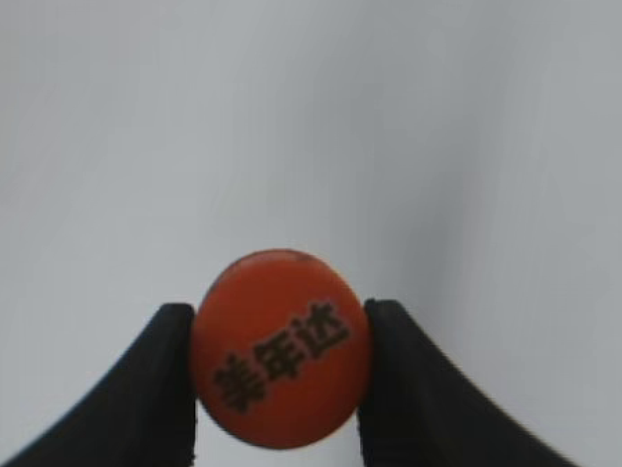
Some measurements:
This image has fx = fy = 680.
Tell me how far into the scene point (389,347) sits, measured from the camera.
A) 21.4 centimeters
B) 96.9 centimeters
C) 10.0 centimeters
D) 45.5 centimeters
C)
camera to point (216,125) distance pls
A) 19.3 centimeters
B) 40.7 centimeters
B)
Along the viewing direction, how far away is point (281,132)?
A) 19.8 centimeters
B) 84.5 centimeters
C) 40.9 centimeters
C)
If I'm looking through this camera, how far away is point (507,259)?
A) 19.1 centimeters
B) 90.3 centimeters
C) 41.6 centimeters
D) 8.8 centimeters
C)
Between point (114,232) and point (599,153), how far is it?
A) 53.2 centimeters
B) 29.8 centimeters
B)
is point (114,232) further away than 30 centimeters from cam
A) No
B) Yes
B)
